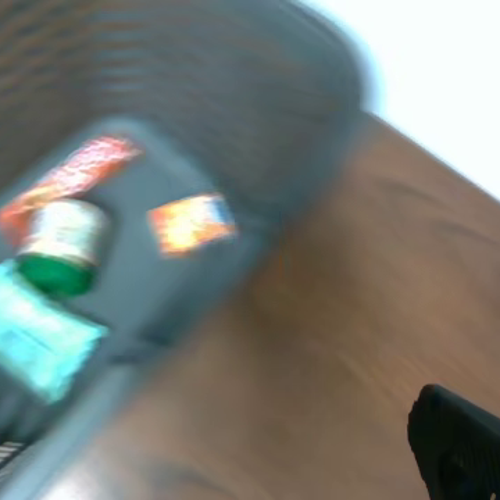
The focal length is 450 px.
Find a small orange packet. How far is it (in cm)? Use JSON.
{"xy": [190, 222], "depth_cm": 49.6}
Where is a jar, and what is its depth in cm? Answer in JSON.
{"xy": [63, 247], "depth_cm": 43.3}
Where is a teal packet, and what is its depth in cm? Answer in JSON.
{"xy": [24, 334], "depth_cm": 43.8}
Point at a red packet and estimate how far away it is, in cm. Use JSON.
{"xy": [77, 170], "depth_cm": 51.6}
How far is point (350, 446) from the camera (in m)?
0.489
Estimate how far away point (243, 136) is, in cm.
45.1
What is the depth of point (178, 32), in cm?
41.6
